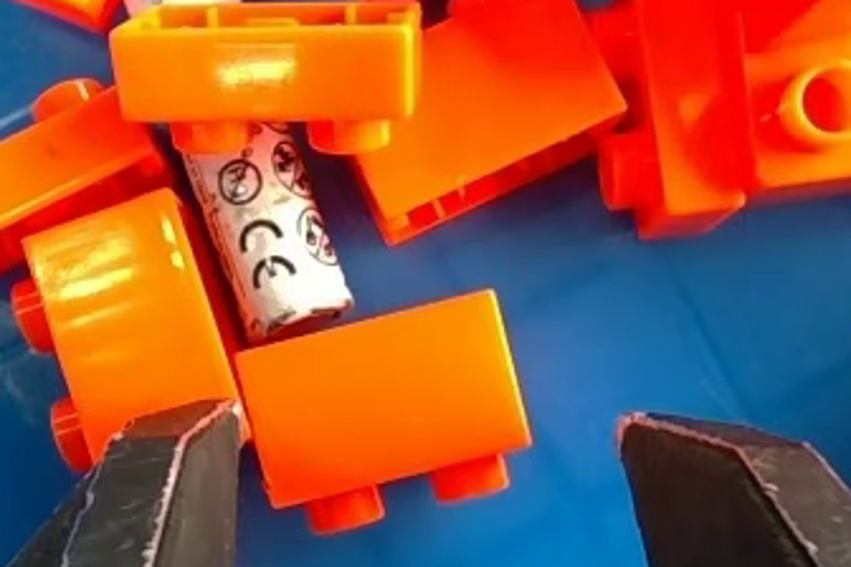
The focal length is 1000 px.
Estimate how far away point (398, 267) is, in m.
0.127
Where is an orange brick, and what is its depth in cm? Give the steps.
Position in the image: (371, 403)
Edges: (255, 450), (516, 383)
Apparent size = √((516 − 255)² + (450 − 383)²) = 269 px
True size ≈ 3.0 cm
Depth = focal length × true size / apparent size = 1000 × 3.0 / 269 = 11.2 cm
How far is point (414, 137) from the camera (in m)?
0.115
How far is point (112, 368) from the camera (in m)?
0.109
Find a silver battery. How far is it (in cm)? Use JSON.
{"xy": [254, 191], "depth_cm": 11.3}
